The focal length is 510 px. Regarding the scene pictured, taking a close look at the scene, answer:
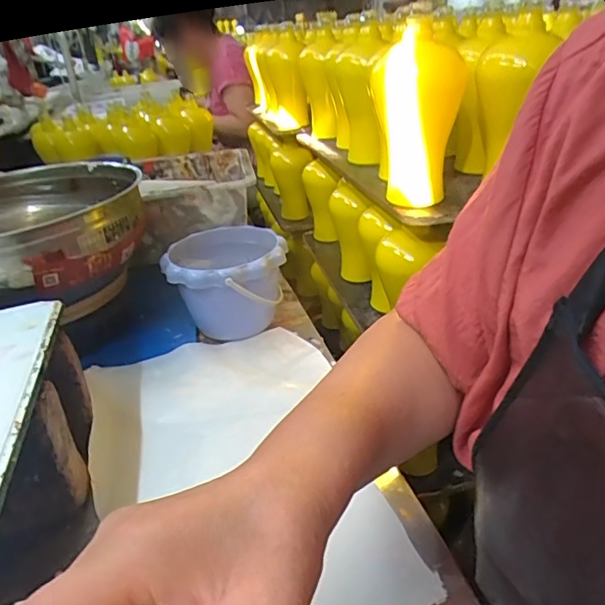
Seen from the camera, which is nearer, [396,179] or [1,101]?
[396,179]

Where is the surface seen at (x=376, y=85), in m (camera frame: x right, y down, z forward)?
(0.081, -0.236, 0.557)

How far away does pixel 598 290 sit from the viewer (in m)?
0.216

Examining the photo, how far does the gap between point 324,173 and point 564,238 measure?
0.898m

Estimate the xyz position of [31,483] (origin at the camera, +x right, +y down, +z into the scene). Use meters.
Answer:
(-0.215, 0.143, 0.404)

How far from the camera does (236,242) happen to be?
721 mm

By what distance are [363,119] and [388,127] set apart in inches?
10.12

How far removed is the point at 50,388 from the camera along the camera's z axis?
1.364 ft

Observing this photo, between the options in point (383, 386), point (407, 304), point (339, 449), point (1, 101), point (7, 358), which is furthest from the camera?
point (1, 101)

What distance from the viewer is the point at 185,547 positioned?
180 mm

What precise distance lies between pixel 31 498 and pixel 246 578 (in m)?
0.309

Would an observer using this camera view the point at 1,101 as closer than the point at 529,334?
No

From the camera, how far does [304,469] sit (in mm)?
222

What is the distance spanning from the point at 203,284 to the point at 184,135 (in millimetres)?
1180

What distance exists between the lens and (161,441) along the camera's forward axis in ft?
1.726

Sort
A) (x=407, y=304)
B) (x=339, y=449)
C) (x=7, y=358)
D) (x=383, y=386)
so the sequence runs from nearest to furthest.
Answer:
(x=339, y=449), (x=383, y=386), (x=407, y=304), (x=7, y=358)

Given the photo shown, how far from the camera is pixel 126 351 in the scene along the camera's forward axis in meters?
0.640

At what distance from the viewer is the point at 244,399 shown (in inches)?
21.81

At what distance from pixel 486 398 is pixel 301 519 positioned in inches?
6.84

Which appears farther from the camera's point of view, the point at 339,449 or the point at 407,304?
the point at 407,304

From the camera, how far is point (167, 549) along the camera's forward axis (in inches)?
6.98

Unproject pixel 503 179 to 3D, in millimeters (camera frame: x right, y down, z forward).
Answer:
(102, -62, 260)

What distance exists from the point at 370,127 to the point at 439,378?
1.872 feet
